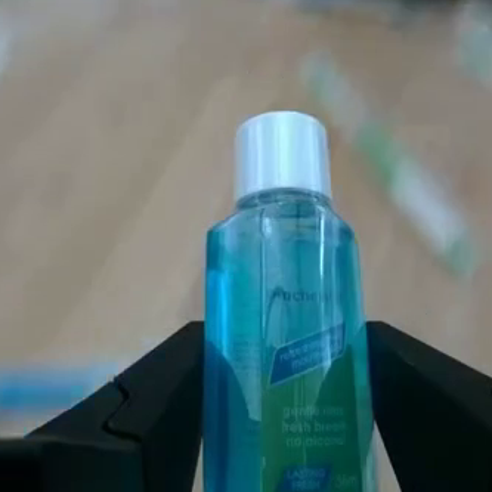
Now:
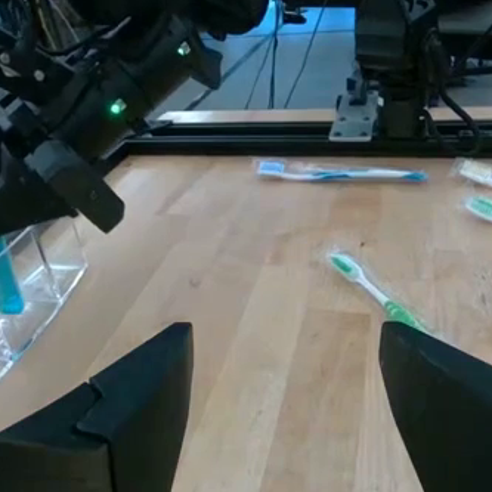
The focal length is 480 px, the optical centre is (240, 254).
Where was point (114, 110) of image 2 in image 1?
moved
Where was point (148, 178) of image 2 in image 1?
out of view
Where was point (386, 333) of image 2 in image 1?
on the gripper
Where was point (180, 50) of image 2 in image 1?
moved
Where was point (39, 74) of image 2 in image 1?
moved
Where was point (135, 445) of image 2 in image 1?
on the gripper
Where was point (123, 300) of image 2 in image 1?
[59, 78]
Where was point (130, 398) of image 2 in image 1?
on the gripper
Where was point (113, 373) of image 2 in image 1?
on the gripper
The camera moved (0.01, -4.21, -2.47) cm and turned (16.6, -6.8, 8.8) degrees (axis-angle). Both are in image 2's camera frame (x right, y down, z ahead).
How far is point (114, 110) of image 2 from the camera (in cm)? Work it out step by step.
In image 1: it moved, so can't triangulate
Estimated depth ≈ 31.0 cm
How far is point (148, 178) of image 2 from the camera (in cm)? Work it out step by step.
In image 1: out of view, so can't triangulate
Estimated depth ≈ 59.5 cm
